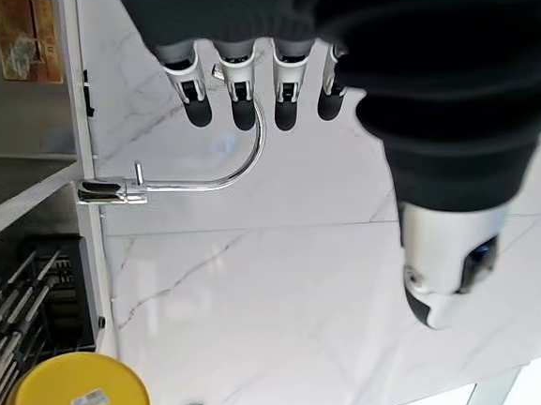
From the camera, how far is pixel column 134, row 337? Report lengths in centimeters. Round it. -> 71 cm
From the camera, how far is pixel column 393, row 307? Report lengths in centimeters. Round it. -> 94 cm
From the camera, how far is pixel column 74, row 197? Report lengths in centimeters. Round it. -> 47 cm
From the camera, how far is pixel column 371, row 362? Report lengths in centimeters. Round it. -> 98 cm
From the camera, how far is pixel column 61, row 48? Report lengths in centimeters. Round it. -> 45 cm
